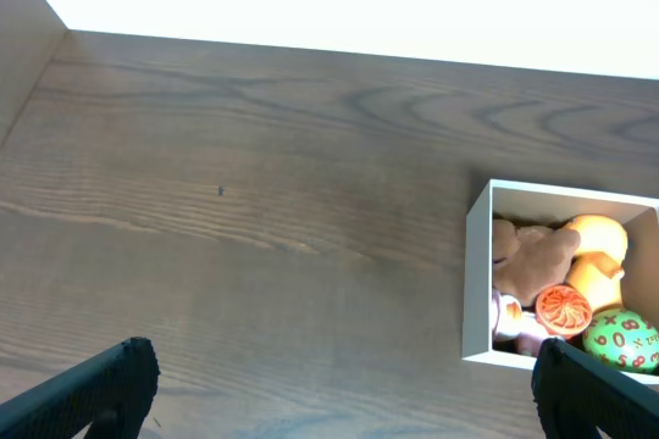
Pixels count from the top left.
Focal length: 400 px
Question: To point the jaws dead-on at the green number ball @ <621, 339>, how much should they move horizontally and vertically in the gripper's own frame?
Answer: 27 cm to the right, then 19 cm down.

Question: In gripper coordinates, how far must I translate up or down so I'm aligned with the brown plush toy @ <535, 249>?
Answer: 14 cm down.

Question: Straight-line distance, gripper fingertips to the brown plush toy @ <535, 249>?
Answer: Approx. 39 cm.

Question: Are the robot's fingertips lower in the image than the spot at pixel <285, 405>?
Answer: No.

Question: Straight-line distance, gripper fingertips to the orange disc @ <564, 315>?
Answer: Approx. 39 cm.

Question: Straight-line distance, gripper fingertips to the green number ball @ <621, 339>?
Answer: Approx. 40 cm.

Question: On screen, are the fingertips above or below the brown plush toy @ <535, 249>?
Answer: Below.

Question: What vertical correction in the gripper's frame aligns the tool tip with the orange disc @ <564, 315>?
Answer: 19 cm down.

